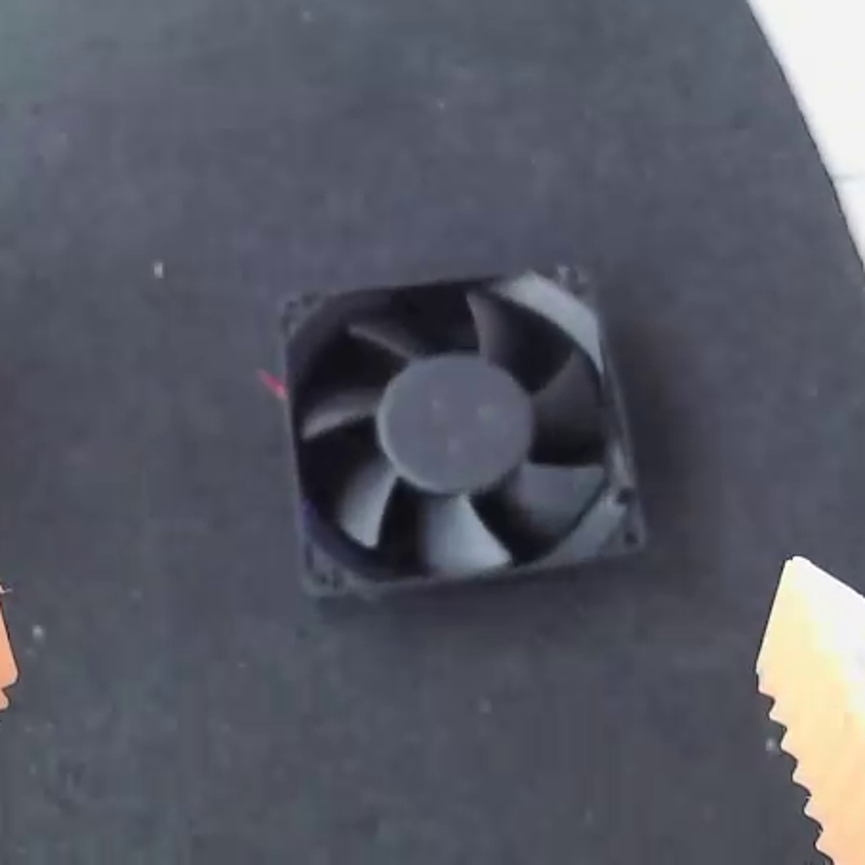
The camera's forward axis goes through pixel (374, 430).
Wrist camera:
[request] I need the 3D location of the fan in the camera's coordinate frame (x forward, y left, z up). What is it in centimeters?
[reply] [28.9, -2.3, -0.4]
